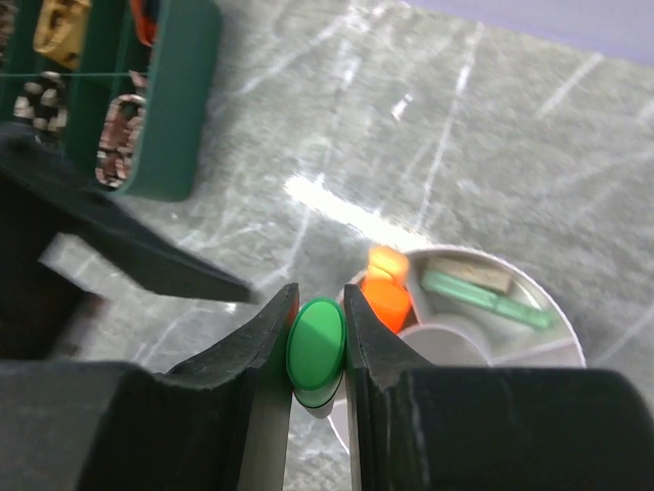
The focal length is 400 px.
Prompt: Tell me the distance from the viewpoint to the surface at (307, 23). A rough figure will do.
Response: About 39 cm

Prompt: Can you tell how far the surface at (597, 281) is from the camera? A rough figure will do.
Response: About 28 cm

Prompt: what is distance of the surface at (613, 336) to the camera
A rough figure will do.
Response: About 28 cm

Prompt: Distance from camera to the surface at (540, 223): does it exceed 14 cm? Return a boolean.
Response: True

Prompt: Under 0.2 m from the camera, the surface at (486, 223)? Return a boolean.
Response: False

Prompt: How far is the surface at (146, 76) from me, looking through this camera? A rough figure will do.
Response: About 36 cm

